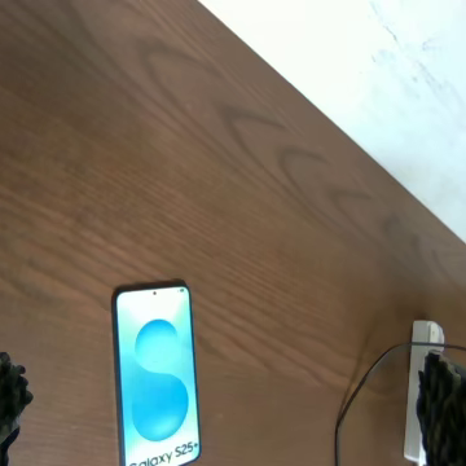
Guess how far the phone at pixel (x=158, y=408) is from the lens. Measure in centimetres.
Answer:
35.6 centimetres
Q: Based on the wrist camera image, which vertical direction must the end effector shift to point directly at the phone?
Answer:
Down
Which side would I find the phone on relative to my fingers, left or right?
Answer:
Left
